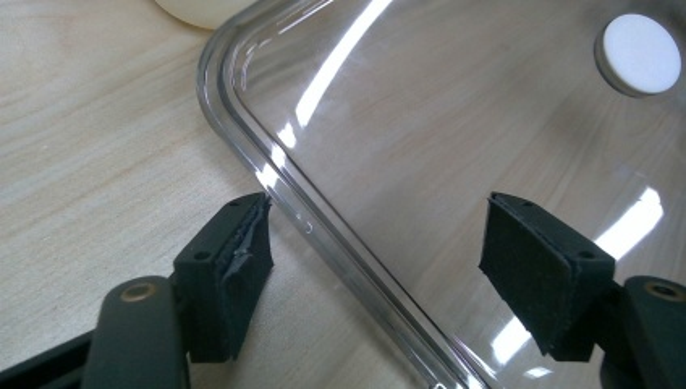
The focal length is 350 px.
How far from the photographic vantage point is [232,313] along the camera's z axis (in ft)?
0.225

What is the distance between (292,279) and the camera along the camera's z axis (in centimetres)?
10.8

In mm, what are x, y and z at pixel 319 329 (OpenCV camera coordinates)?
(-7, 40, 105)

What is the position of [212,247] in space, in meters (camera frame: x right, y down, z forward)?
(-0.025, 0.010, 0.067)

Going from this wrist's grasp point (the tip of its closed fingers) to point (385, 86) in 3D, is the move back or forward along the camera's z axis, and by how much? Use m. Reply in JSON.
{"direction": "forward", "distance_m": 0.040}

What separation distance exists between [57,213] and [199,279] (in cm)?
6.4

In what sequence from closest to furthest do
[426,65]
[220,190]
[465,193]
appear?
[220,190]
[465,193]
[426,65]

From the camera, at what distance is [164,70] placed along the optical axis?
12.5 cm

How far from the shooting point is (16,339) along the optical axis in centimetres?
8.4

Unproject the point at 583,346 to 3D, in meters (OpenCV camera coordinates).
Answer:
(0.047, 0.029, 0.068)

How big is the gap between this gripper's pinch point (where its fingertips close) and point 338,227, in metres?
0.013

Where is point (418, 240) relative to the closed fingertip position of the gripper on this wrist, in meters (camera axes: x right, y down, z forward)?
(0.017, 0.009, 0.013)

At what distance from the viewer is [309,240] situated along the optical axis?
11.5cm

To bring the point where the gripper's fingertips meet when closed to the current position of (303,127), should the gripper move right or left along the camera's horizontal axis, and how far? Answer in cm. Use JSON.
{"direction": "left", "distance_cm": 2.5}

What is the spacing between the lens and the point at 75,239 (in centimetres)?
9.6

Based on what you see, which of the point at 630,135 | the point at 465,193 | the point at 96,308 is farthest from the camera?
the point at 630,135

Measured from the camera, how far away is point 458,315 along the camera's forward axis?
0.392 feet

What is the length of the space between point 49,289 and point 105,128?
0.163 ft

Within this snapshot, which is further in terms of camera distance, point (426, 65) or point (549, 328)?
point (426, 65)

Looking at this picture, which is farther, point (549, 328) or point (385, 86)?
point (385, 86)

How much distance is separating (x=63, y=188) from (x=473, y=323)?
134 millimetres

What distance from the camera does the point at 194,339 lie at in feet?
0.215

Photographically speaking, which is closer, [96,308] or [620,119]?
[96,308]

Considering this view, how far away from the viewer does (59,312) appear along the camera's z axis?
0.289 ft

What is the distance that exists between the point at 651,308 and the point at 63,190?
5.43 inches

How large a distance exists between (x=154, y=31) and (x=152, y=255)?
0.280 feet

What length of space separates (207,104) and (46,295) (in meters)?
0.073
